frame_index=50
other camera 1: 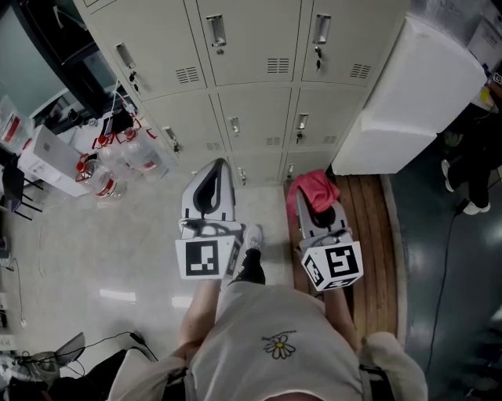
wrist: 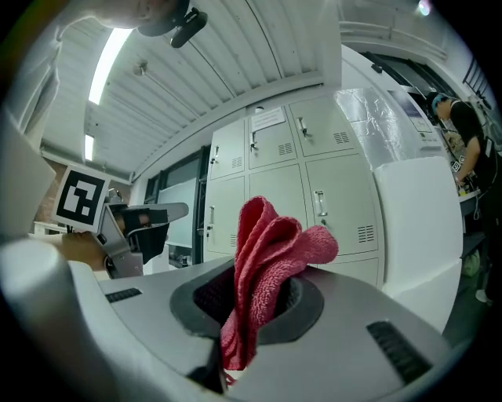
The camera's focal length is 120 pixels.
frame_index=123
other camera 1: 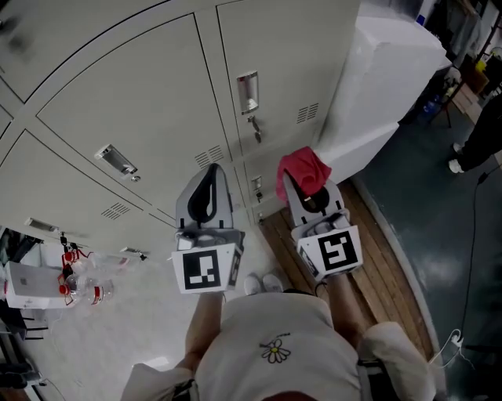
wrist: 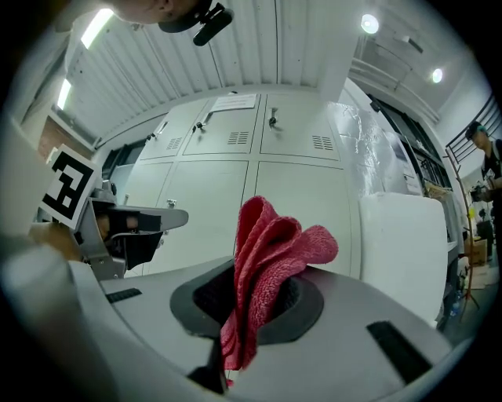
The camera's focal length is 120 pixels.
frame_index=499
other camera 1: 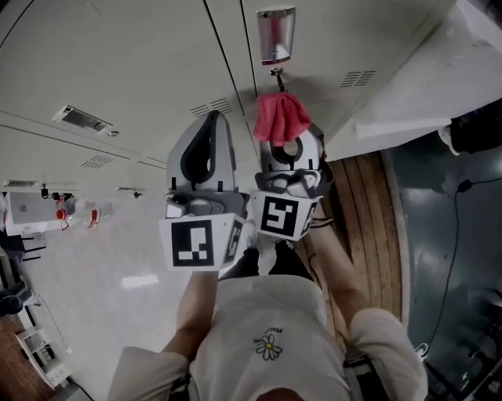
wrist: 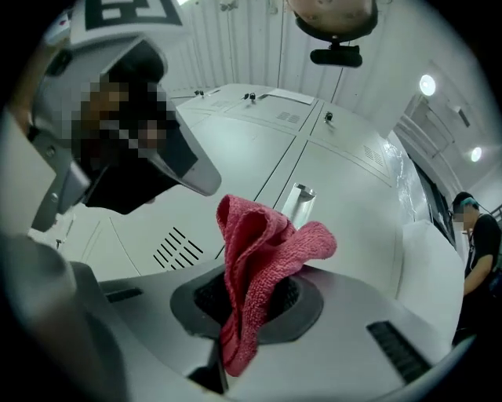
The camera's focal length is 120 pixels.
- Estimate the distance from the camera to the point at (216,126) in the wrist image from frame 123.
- 42.7 cm.
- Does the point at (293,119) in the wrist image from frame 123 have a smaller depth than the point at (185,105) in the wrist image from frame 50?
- Yes.
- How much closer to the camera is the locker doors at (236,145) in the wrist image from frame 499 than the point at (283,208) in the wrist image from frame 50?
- 27.4 cm.
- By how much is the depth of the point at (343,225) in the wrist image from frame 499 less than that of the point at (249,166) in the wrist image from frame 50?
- 48.7 cm.
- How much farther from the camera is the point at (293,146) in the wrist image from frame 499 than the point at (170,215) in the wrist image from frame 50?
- 6.9 cm.
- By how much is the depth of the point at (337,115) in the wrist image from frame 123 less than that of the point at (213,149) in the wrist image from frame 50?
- 33.3 cm.
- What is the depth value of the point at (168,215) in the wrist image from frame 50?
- 16.9 cm.
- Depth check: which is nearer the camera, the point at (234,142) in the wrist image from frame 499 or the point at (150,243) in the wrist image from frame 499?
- The point at (150,243) in the wrist image from frame 499.
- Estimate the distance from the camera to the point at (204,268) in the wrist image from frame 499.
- 7.7 cm.
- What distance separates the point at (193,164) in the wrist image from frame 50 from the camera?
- 227.8 cm.
